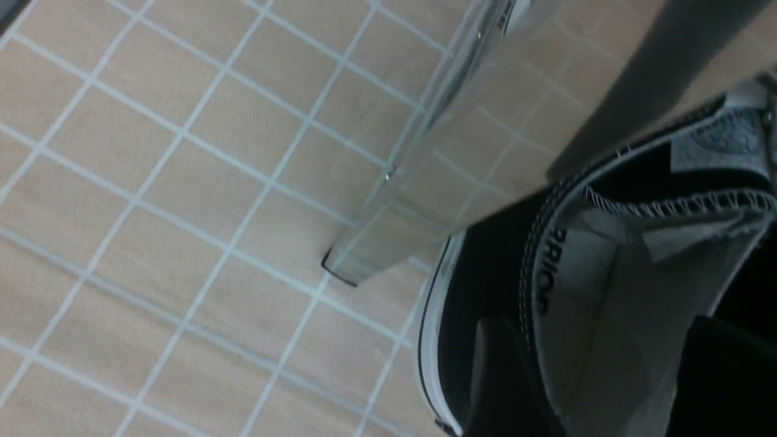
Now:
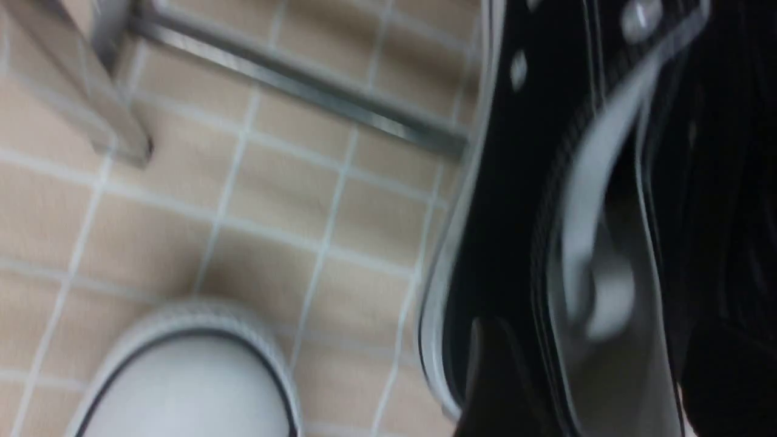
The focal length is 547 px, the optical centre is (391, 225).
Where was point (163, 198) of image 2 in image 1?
[362, 314]
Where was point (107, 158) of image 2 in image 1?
[327, 273]
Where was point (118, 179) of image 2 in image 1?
[332, 292]
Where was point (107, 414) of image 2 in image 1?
out of view
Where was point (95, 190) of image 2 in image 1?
[313, 299]
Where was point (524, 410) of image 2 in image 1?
on the gripper
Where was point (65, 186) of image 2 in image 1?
[292, 291]
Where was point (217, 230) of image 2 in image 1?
[398, 349]
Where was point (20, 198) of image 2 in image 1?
[258, 296]
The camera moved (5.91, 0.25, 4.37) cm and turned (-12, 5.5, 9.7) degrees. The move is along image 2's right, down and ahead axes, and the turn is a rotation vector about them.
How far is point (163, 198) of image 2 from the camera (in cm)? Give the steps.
Match in image 1: (362, 314)
Lens distortion: small
With the camera's turn undone = (362, 314) rotated by (12, -5.5, -9.7) degrees = (315, 207)
Parallax in x = 315 - 163 = 152 px
Pixels from centre = 315 - 391 = -76 px
Depth = (focal length * move right - pixels from centre * move ahead) / parallax = (547 * 5.91 - (-76) * 4.37) / 152 = (3232.77 - (-332.12)) / 152 = 3564.89 / 152 = 23.5 cm
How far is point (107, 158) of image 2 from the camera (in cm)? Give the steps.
Match in image 1: (327, 273)
Lens distortion: small
With the camera's turn undone = (327, 273) rotated by (12, -5.5, -9.7) degrees = (272, 173)
Parallax in x = 272 - 107 = 165 px
Pixels from centre = 272 - 391 = -119 px
Depth = (focal length * move right - pixels from centre * move ahead) / parallax = (547 * 5.91 - (-119) * 4.37) / 165 = (3232.77 - (-520.03)) / 165 = 3752.8 / 165 = 22.7 cm
